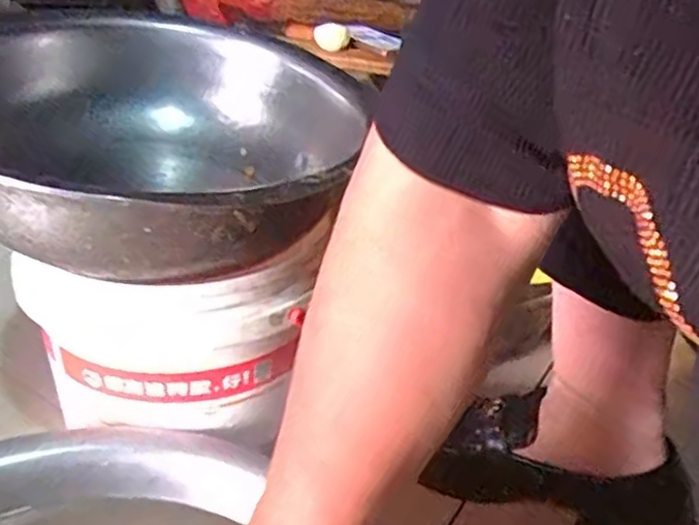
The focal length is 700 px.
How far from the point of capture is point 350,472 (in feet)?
0.971

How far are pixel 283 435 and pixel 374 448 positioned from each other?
0.050 m

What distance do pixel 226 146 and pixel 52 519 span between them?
13.51 inches

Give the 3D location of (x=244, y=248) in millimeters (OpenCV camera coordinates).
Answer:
(-67, -9, 441)

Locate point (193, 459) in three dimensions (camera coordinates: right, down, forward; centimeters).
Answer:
(-11.0, 13.8, 49.4)

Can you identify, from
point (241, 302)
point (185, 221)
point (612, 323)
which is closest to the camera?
point (185, 221)

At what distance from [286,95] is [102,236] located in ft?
0.928

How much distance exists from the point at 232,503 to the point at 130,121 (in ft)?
1.158

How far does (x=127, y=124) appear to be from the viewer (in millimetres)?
629

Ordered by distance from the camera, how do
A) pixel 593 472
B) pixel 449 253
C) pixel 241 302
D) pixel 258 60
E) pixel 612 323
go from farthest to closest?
pixel 258 60 → pixel 593 472 → pixel 612 323 → pixel 241 302 → pixel 449 253

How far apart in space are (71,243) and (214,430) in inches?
7.05

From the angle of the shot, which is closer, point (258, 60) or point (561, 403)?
point (561, 403)

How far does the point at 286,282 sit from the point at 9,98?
11.38 inches

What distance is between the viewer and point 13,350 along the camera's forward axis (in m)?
0.761

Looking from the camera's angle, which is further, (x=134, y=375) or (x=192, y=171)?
(x=192, y=171)

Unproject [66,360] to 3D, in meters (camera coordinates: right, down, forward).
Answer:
(-0.204, 0.070, 0.498)

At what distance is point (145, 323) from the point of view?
0.461m

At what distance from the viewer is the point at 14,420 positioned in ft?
2.228

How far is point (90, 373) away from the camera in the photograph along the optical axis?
1.606 feet

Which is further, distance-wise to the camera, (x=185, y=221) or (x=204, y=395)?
(x=204, y=395)

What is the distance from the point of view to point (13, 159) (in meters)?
0.569

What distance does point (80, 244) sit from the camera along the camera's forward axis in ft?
1.310

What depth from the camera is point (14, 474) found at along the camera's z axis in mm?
465
